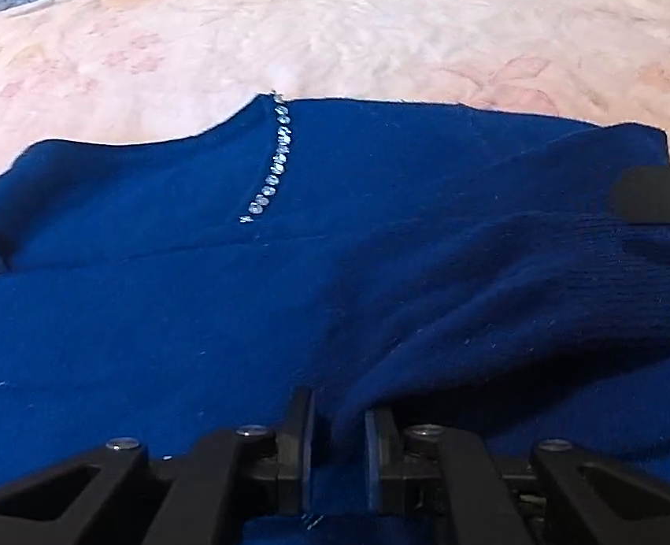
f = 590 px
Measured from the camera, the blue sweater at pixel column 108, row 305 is 197 millimetres away.
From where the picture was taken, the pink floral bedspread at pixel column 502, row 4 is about 372 millimetres away.
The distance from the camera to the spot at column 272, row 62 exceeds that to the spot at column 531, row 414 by 184 millimetres.
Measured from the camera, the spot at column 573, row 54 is 316 millimetres away.
